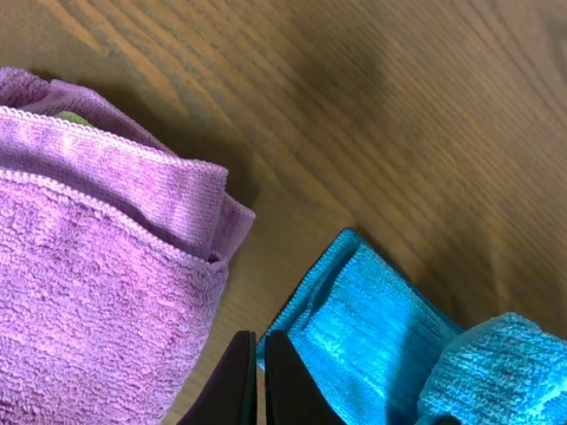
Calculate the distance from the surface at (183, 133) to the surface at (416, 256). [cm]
About 19.1 centimeters.
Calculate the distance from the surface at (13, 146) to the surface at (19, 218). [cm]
About 3.2 centimeters.
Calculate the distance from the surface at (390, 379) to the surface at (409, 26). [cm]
About 25.8 centimeters.
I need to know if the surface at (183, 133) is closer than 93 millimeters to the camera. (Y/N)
N.
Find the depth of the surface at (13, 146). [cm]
About 15.2 centimeters.
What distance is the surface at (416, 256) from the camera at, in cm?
About 29.6 centimeters.
